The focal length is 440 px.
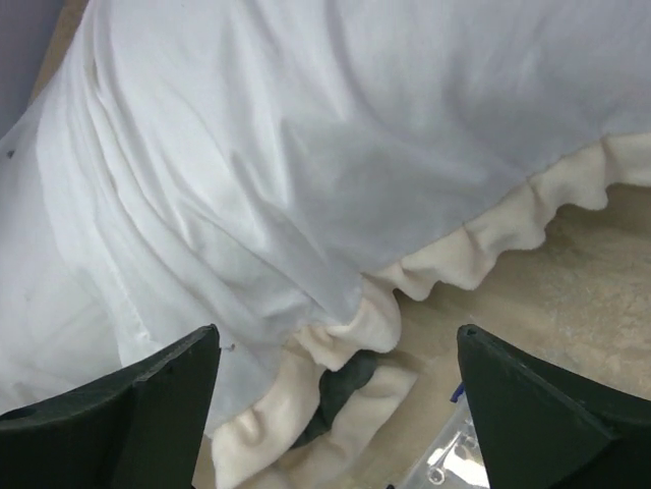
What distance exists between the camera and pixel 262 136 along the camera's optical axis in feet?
0.721

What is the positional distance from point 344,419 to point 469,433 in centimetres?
10.3

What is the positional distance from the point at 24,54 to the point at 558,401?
0.806 metres

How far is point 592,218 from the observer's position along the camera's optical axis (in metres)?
0.321

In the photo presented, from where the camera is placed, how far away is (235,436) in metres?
0.266

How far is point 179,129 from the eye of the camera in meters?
0.240

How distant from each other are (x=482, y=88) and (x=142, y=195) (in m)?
0.182

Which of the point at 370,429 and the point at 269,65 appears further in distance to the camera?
the point at 370,429

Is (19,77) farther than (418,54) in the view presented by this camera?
Yes

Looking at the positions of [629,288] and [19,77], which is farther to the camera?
[19,77]

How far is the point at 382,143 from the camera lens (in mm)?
204

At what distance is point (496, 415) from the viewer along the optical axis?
0.328 ft

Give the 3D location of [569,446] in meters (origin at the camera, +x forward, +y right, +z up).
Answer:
(0.067, 0.039, -0.032)

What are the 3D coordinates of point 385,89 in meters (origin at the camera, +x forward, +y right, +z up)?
(0.198, 0.027, 0.070)

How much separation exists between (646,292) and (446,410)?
0.565ft

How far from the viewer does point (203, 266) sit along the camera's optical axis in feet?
0.774

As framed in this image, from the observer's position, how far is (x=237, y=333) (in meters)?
0.248
